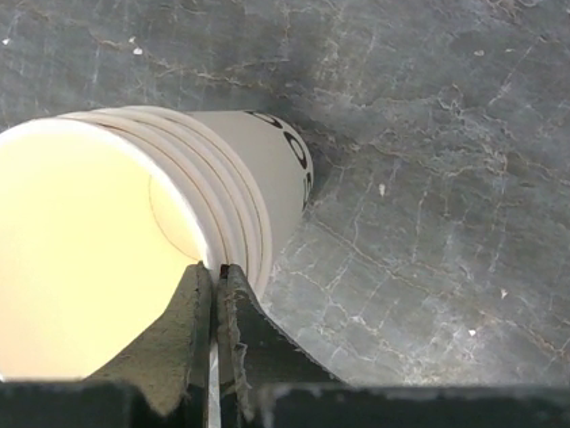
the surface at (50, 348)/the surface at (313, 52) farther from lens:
surface at (313, 52)
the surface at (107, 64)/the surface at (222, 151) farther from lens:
surface at (107, 64)
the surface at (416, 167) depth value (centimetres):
28.6
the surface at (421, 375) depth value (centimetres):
30.1
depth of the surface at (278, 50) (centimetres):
30.3
